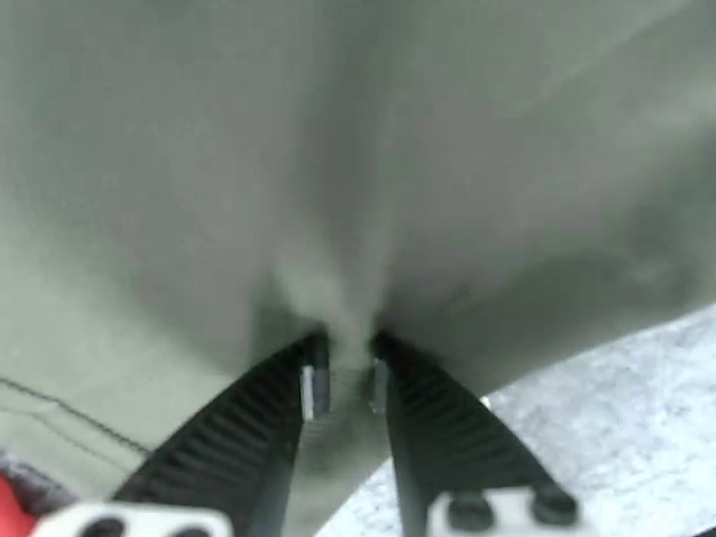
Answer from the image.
Depth reading at the surface at x=388, y=265? A rough figure will do.
~0.11 m
Length of the straight line joining the surface at x=126, y=294 and the surface at x=388, y=265? A rough figure will do.
~0.05 m
Is it the case that the surface at x=280, y=289 lies farther from the camera than the surface at x=438, y=26?
yes
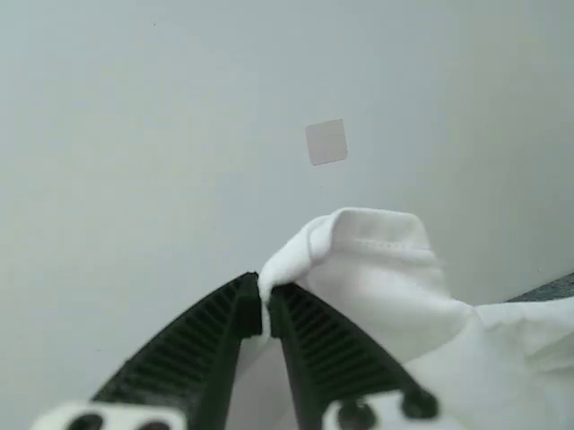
Depth reading at the surface at x=334, y=160? A rough figure will do.
~0.53 m
Length of the straight line joining the surface at x=407, y=29 and the surface at x=334, y=160? A rough figure will do.
~0.21 m
Is it the case that the surface at x=211, y=92 lies farther from the camera than the surface at x=418, y=141?
no
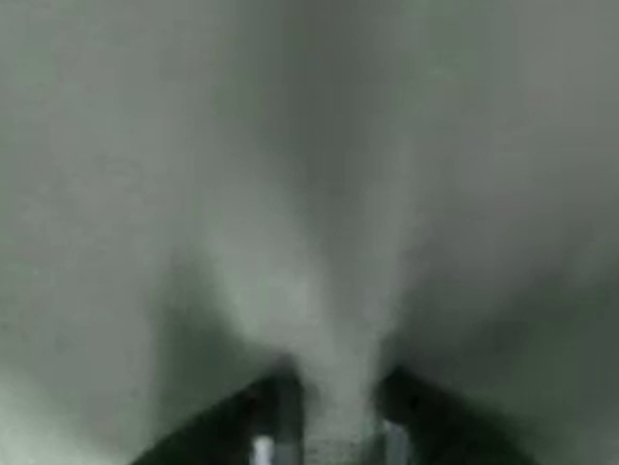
Depth reading at the surface at x=74, y=98? A rough figure will do.
~0.11 m
Length of the straight line joining the surface at x=611, y=381 and the surface at x=377, y=328? A rough figure will do.
~0.04 m
Is it the case that the surface at x=565, y=442 lies farther from the camera than the surface at x=62, y=110?
yes
